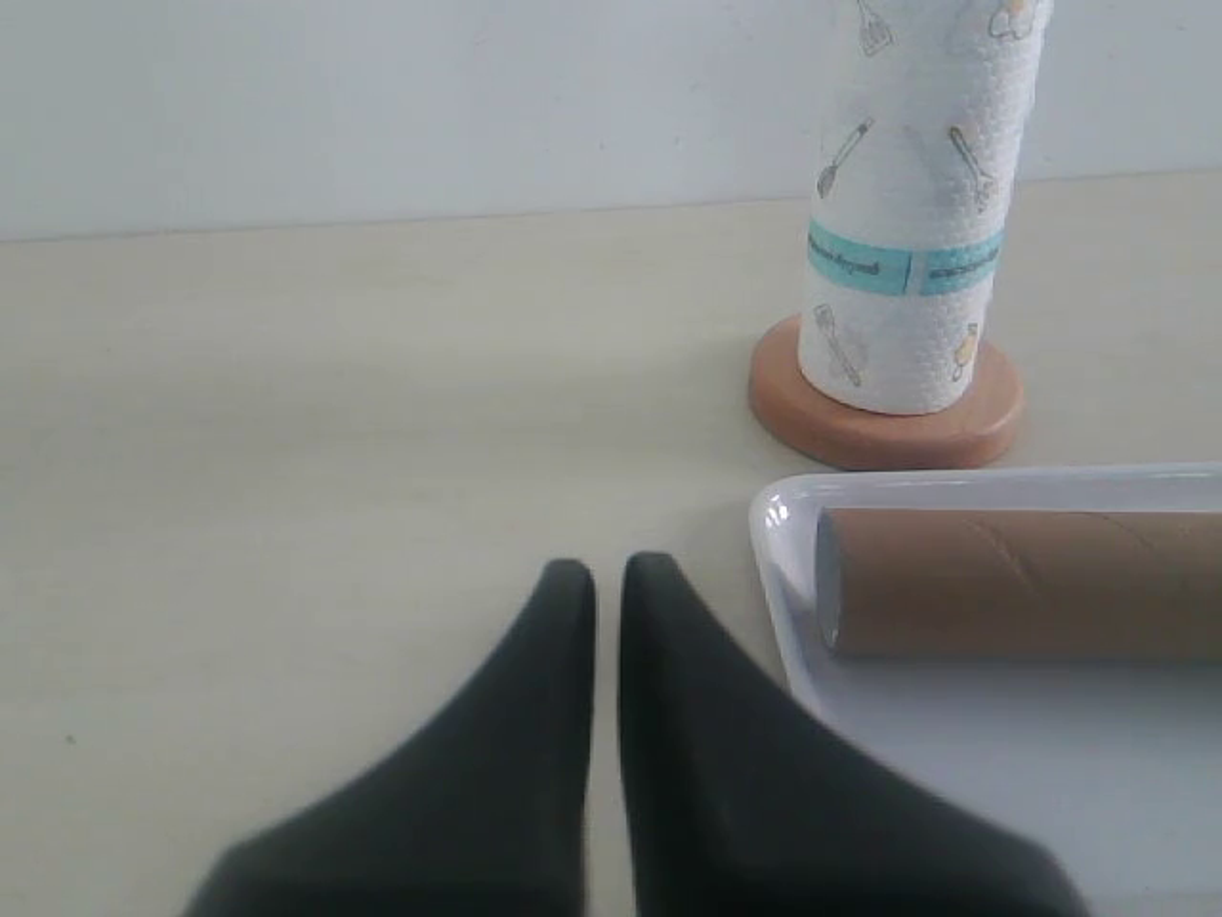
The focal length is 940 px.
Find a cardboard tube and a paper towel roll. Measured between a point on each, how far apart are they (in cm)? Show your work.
Cardboard tube: at (948, 583), depth ≈ 30.6 cm
Paper towel roll: at (930, 81), depth ≈ 33.4 cm
Offset across the image ≈ 17.2 cm
Depth offset = 33.4 - 30.6 = 2.8 cm
Total distance = √(offset across the image² + depth offset²) = √(17.2² + 2.8²) = 17.4 cm
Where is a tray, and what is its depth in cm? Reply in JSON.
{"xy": [1096, 759], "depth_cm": 30.1}
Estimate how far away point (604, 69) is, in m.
0.623
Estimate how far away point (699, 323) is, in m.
0.539
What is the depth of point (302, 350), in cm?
52.3
